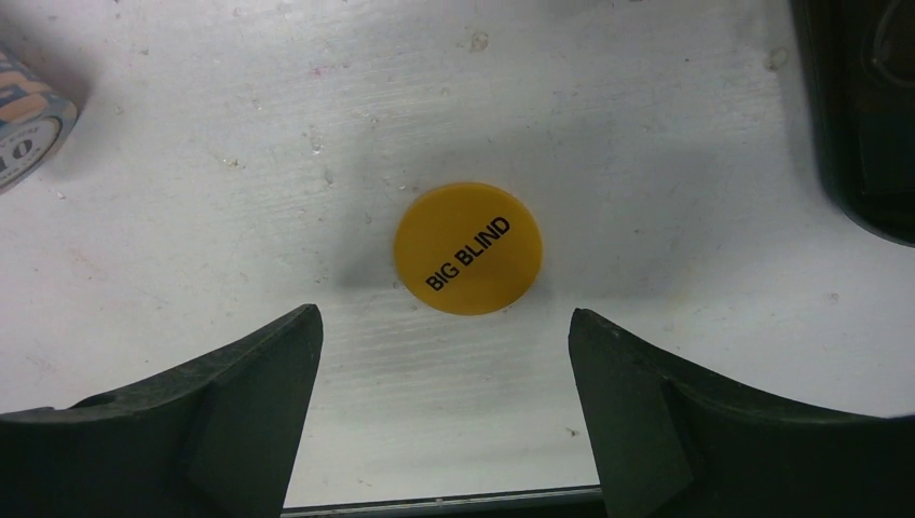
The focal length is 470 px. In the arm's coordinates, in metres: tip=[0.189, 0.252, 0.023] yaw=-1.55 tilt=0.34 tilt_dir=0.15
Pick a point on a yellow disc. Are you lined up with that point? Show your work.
Yellow disc: pixel (468, 245)
Spot straight below the gripper: (446, 294)
Error right in the picture ≈ 0.007 m
Error up in the picture ≈ 0.019 m
Picture right, in the arm's axes = (cos(yaw), sin(yaw)) = (cos(-1.55), sin(-1.55)) = (0.021, -1.000)
Picture up, in the arm's axes = (-sin(yaw), cos(yaw)) = (1.000, 0.021)
Move = error right × picture right + error up × picture up = 0.007 × (0.021, -1.000) + 0.019 × (1.000, 0.021) = (0.019, -0.007) m
Target = tip + move = (0.189, 0.252) + (0.019, -0.007) = (0.208, 0.245) m
Length of the move = √(0.019² + (-0.007)²) = 0.02025 m
Lined up (within 0.02 m)? 0.02025 ≥ 0.02, so no
